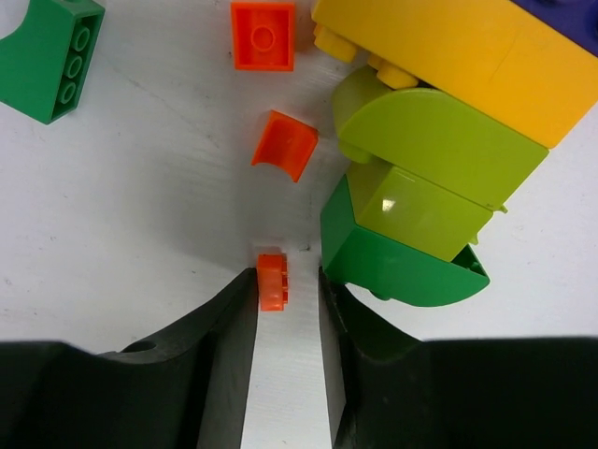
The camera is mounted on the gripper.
Measured at the fingertips, my distance to the green brick seen at x=362, y=257 is 5.0 cm.
The off-center distance of the purple-blue brick seen at x=574, y=18 from the gripper centerline is 5.8 cm right.
